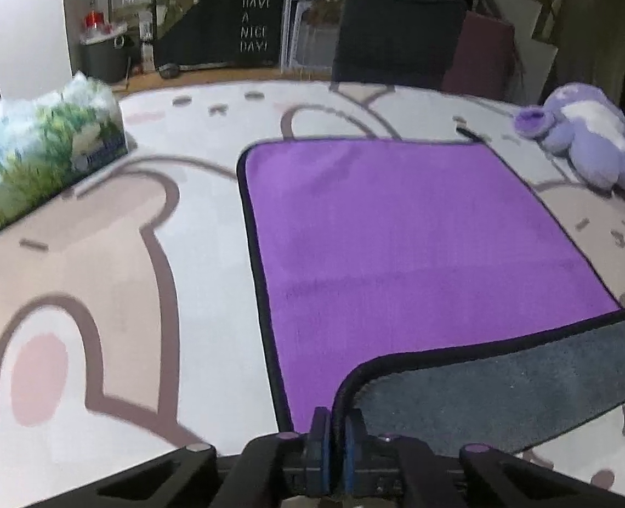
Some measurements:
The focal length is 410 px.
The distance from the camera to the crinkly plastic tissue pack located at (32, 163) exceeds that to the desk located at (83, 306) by 1.6 in.
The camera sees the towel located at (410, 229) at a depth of 12.2 in.
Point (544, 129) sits 19.3 in from the camera.
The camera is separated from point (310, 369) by 8.5 in.
